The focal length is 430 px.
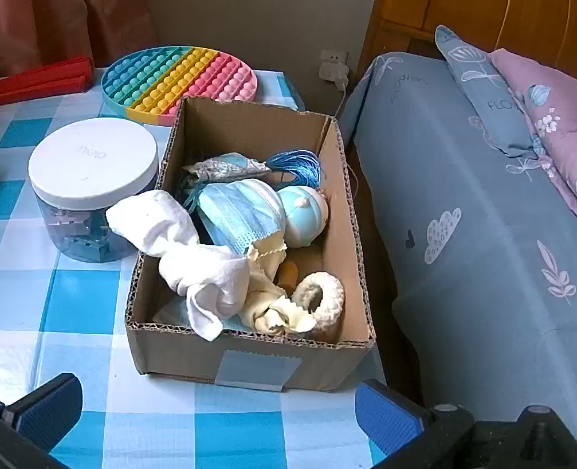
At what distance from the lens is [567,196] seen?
698 mm

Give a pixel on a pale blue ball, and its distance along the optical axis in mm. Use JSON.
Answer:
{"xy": [306, 215], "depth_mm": 307}

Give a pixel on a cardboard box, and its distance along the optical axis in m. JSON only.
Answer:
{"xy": [315, 364], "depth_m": 0.226}

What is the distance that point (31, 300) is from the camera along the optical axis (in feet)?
0.858

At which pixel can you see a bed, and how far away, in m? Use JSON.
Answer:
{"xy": [521, 244], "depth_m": 0.588}

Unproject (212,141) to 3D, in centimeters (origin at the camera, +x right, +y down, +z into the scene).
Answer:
(-6.6, -8.3, 37.0)

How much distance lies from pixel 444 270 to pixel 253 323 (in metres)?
0.570

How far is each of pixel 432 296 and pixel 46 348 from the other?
65.2cm

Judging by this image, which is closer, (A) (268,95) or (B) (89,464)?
(B) (89,464)

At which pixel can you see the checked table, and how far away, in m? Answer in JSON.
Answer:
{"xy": [16, 301], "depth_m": 0.258}

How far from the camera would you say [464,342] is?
2.076ft

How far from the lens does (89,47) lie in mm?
653

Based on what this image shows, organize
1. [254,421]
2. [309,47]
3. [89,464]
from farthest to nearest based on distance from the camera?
[309,47], [254,421], [89,464]

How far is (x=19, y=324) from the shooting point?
0.246m

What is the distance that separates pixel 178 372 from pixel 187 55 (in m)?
0.444

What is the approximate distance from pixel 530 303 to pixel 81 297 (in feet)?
1.789

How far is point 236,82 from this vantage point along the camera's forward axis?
49.8 centimetres

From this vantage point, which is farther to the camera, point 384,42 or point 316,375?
point 384,42

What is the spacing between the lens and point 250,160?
35.6 centimetres

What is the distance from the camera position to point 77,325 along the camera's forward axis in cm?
25.7

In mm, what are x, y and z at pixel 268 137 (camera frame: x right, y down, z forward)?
(-16, -86, 372)

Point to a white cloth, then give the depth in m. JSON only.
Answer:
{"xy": [177, 244], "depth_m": 0.230}

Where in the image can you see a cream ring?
(321, 296)
